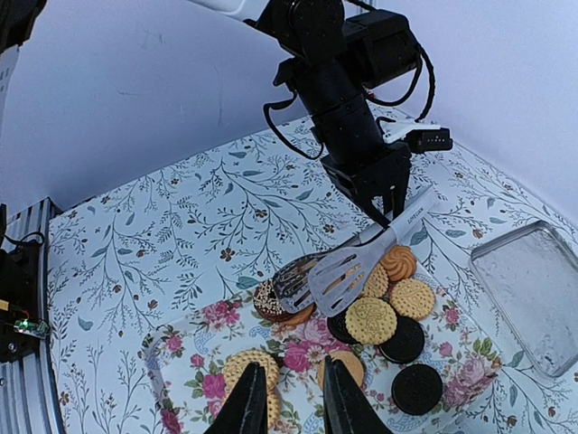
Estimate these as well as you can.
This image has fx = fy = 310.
Please determine the vector pointing from the gripper's fingertips to the golden cookie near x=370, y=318, with components in centimeters along the camera axes (x right, y down, z forward).
(7.1, 4.1, 16.7)
